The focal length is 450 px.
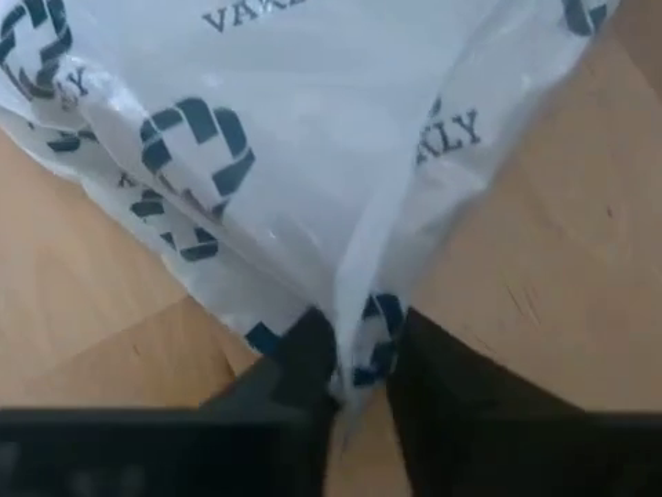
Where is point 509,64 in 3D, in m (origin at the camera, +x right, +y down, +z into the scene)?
(0.031, -0.032, 0.078)

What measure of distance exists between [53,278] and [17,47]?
0.06 metres

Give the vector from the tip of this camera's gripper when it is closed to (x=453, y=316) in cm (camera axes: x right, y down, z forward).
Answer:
(2.4, -0.1, 0.6)

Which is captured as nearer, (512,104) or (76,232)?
(512,104)

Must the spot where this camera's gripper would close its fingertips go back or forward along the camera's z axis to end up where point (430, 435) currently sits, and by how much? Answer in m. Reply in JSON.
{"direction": "back", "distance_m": 0.036}

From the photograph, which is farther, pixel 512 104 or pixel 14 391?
pixel 14 391

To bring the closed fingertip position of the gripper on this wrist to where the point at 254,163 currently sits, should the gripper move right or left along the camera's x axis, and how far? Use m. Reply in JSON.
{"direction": "left", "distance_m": 0.021}

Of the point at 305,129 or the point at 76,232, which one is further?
the point at 76,232

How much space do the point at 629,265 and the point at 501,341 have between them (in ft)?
0.13

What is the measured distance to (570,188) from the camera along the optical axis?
0.403 ft

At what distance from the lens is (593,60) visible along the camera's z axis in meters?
0.13

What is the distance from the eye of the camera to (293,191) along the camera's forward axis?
0.255ft

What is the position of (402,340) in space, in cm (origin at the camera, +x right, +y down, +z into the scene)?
(1.4, 1.8, 8.6)

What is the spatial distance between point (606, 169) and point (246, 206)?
103 mm

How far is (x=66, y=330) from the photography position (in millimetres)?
112

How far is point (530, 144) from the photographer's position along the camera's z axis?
0.411 ft

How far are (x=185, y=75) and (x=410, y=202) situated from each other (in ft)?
0.15

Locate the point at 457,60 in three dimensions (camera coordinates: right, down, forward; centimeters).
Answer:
(2.2, -3.3, 7.7)

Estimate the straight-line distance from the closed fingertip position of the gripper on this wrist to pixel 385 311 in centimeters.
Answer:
2.8

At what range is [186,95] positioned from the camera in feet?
0.26

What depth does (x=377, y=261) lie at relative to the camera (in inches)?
3.05

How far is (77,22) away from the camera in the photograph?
0.08m

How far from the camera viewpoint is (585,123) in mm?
127

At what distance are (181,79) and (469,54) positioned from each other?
0.05 metres

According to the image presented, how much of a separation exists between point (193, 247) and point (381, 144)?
5.4 cm
